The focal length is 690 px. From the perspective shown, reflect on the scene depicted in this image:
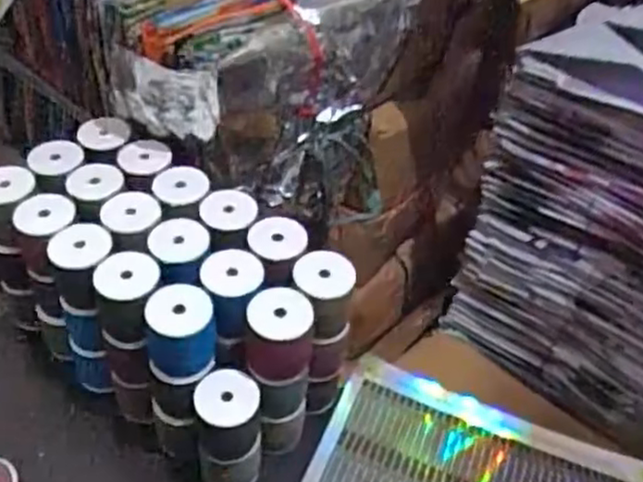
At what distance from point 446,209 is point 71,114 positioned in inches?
33.47

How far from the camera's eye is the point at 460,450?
71.0cm

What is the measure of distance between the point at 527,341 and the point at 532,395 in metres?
0.10

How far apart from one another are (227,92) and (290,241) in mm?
161

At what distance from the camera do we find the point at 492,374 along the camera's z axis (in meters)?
1.24

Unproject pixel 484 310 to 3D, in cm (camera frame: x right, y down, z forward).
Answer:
(28.2, 12.0, 120.6)

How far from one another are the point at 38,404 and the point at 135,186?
25.6 cm

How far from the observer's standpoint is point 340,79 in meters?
0.82

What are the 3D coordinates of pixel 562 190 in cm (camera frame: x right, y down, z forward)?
(35.4, -7.5, 102.4)

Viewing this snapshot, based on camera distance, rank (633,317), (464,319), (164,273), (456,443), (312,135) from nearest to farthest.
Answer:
(164,273), (456,443), (312,135), (633,317), (464,319)

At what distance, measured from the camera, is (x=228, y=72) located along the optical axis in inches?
25.85

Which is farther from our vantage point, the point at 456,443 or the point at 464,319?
the point at 464,319

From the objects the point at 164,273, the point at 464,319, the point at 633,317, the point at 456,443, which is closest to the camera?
the point at 164,273

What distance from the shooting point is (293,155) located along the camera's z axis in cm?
84.2

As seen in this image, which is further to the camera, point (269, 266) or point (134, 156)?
point (134, 156)

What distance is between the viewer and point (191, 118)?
2.298 ft

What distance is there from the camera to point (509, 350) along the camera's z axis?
47.18 inches

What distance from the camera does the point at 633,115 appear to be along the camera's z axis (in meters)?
0.90

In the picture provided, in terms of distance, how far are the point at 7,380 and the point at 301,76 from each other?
45.4cm

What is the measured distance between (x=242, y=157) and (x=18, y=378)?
33.7 cm

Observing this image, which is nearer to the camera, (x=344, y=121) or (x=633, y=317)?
(x=344, y=121)

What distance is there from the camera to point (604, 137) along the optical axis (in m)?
0.94

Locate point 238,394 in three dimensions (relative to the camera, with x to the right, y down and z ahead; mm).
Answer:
(-72, 133, 602)
